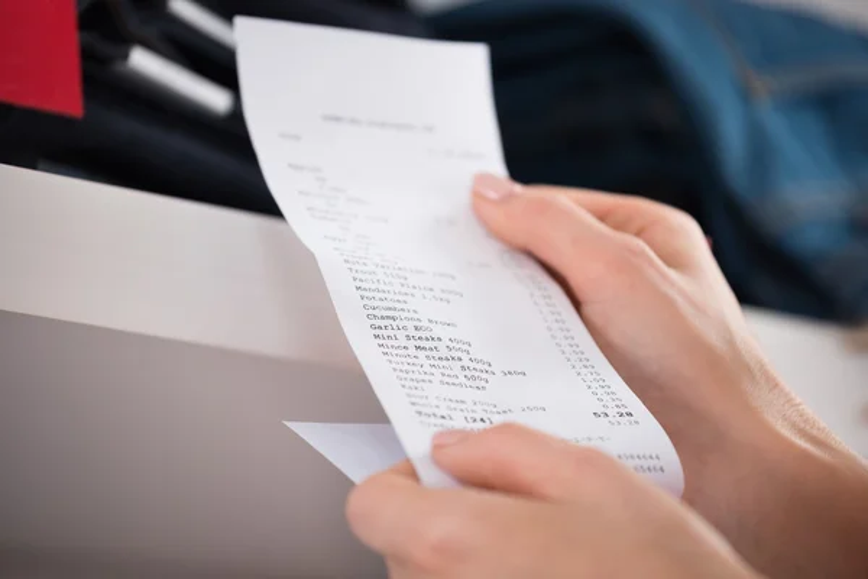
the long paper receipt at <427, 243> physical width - 6.5 cm
